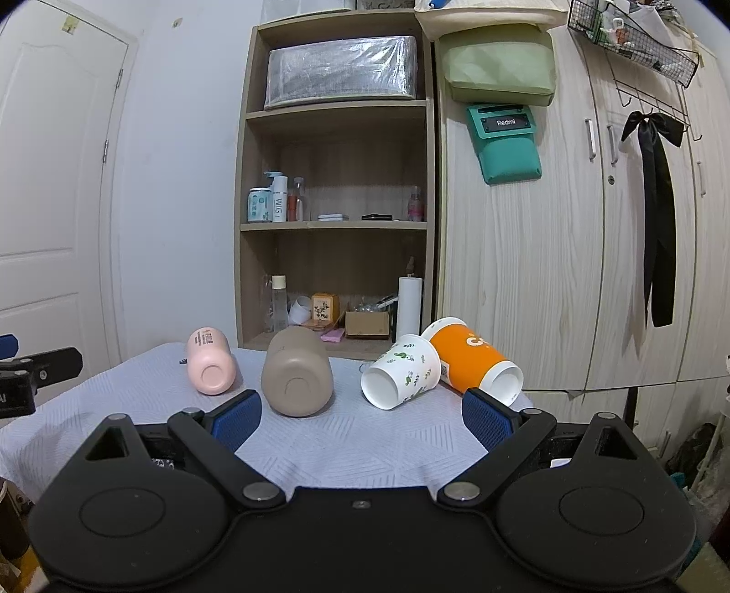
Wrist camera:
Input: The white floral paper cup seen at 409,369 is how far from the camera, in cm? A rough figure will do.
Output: Somewhere near 37 cm.
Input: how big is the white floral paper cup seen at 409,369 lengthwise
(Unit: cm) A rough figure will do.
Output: Probably 10 cm.
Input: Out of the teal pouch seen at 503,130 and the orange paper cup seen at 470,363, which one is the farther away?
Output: the teal pouch
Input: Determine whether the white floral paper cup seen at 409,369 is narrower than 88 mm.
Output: Yes
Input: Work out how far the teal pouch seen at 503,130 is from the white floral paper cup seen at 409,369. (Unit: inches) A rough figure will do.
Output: It comes to 21 in.
